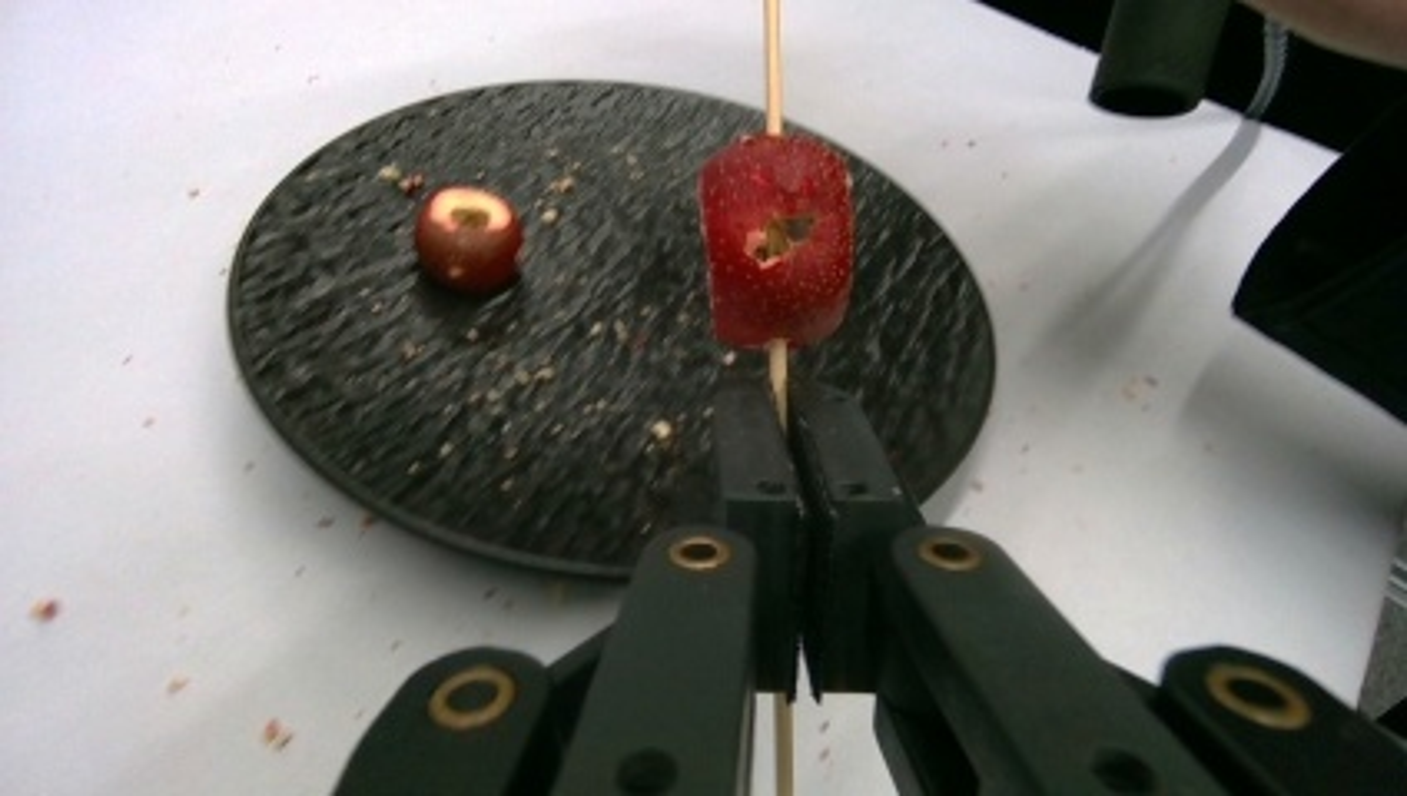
Give a pixel on a small whole red fruit, and its distance along the optical axis in m. -> (466,237), 0.19m
Give a pixel on a plate, and its distance along the optical axis in m. -> (499,449), 0.16m
